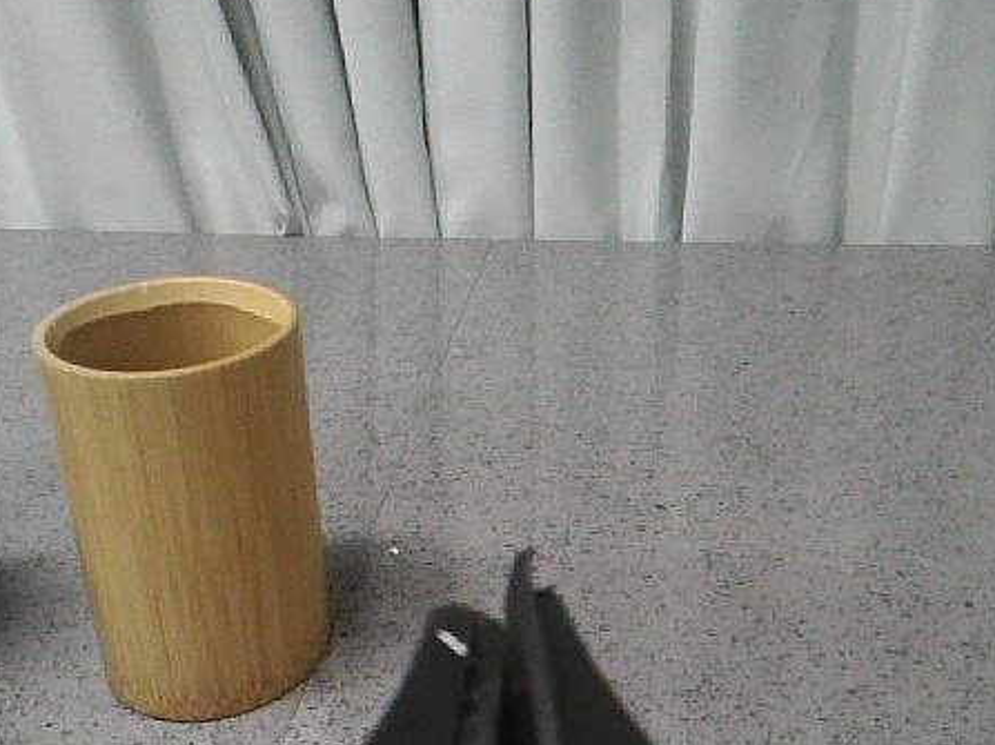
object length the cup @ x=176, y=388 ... 151 mm
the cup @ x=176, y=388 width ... 75 mm
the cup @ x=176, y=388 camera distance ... 318 mm
